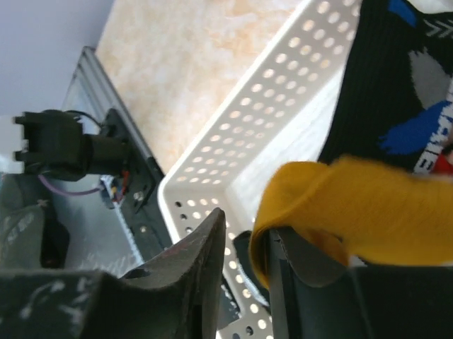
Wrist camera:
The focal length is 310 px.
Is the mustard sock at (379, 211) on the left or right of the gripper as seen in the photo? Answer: right
